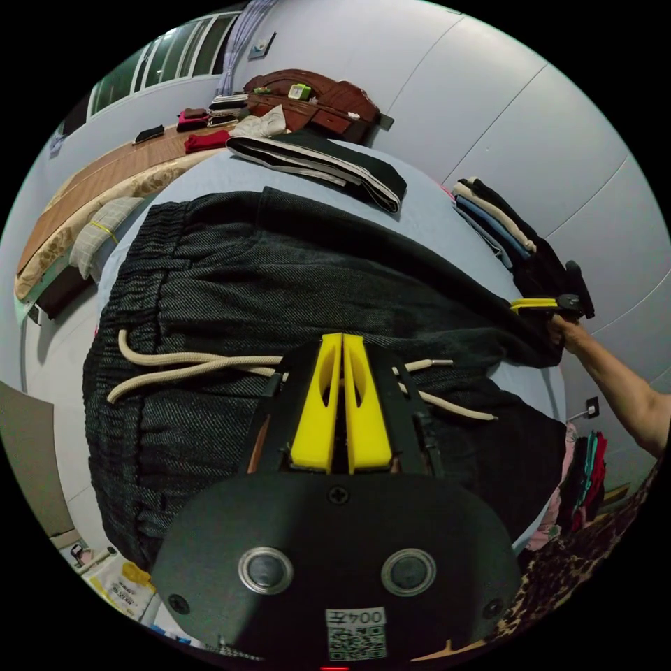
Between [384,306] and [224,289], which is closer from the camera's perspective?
[224,289]

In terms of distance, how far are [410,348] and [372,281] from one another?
8.2cm

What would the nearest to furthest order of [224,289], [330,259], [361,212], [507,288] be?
[224,289], [330,259], [361,212], [507,288]

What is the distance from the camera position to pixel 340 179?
28.5 cm

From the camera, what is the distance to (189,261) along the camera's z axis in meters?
0.14

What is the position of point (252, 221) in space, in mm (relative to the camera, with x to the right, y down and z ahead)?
(-91, -128, 172)

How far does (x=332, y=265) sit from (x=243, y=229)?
0.329ft

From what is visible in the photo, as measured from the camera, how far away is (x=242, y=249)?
0.16m

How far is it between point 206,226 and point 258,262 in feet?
0.27

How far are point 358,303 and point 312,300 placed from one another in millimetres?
45

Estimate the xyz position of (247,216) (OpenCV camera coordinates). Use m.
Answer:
(-0.096, -0.133, 0.168)

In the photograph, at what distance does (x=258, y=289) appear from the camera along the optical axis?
15.4cm

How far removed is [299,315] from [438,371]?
0.499 ft

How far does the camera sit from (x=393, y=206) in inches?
12.43

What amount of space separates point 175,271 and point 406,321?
0.766 feet

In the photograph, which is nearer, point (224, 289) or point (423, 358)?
point (224, 289)

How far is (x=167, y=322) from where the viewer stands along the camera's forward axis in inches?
4.50

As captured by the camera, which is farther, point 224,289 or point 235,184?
point 235,184

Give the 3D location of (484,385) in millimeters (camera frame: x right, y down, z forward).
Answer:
(185, 54, 208)

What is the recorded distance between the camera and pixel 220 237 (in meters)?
0.15

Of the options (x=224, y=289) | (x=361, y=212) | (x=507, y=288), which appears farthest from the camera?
(x=507, y=288)

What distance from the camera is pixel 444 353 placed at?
0.20 metres

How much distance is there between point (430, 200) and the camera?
0.48 metres
